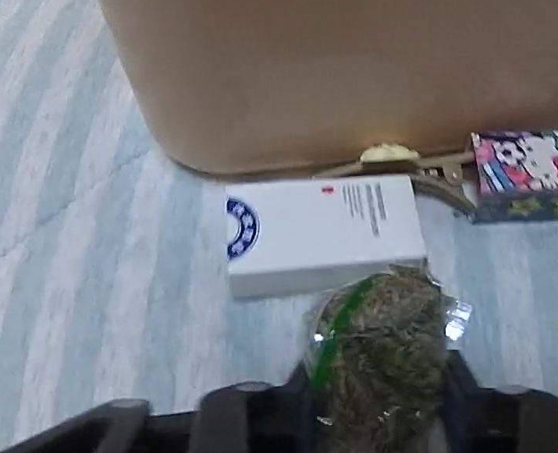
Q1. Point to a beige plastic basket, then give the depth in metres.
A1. (461, 26), 0.14 m

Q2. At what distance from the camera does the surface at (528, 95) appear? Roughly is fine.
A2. Roughly 0.17 m from the viewpoint.

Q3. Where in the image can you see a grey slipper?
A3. The camera can't see the grey slipper from here.

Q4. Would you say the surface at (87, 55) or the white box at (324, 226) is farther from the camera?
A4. It's the surface at (87, 55).

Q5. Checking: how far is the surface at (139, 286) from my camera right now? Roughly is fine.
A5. The surface at (139, 286) sits about 0.18 m away.

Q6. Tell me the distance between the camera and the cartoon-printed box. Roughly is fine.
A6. I'd say 0.17 m.

